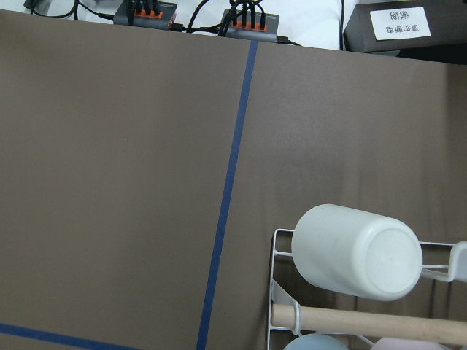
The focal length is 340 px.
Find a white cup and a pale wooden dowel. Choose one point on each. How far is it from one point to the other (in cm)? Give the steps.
White cup: pixel (352, 251), depth: about 23.3 cm
Pale wooden dowel: pixel (319, 320), depth: about 20.9 cm
Offset across the image: about 4.7 cm
Depth offset = 23.3 - 20.9 = 2.4 cm
Straight-line distance = sqrt(offset across the image^2 + depth offset^2) = sqrt(4.7^2 + 2.4^2) = 5.3 cm
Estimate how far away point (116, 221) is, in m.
0.40
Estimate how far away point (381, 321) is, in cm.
20.8
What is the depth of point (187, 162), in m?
0.42
